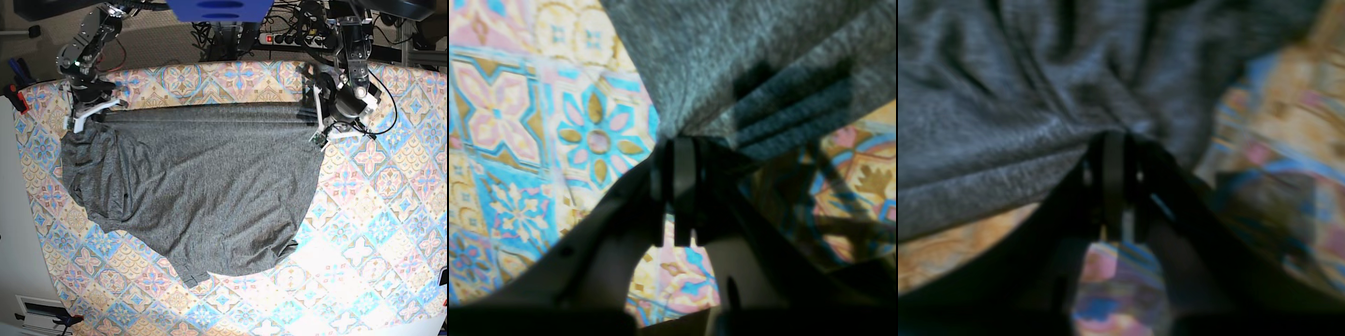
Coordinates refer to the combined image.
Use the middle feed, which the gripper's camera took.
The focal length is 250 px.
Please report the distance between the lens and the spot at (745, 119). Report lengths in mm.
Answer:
125 millimeters
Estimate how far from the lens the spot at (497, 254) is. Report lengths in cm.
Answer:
26.8 centimeters
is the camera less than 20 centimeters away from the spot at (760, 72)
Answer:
yes
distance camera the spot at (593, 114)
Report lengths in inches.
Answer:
6.7 inches
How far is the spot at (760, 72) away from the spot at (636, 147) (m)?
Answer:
0.088 meters
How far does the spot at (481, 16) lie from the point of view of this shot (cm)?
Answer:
17.0 centimeters
